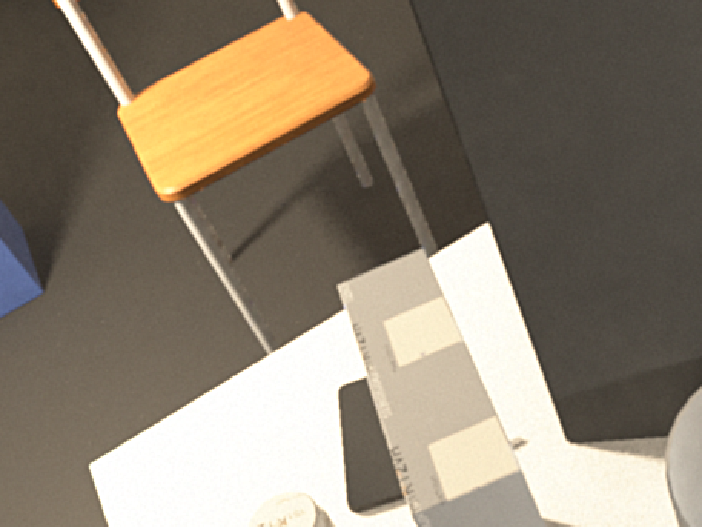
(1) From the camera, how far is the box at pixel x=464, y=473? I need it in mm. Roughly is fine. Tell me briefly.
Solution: Somewhere near 490 mm.
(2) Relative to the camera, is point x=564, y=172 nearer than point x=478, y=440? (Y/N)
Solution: N
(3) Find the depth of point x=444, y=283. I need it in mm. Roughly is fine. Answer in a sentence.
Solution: It's roughly 1067 mm from the lens.
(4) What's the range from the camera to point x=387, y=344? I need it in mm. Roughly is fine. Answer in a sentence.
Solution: It's 576 mm away.
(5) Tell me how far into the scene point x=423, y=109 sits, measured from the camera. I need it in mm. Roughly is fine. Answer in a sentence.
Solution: It's about 2555 mm away.
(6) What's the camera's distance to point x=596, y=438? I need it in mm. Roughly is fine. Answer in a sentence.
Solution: That's 844 mm.
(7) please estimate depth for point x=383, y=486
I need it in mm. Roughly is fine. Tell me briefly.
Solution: Estimated at 889 mm.
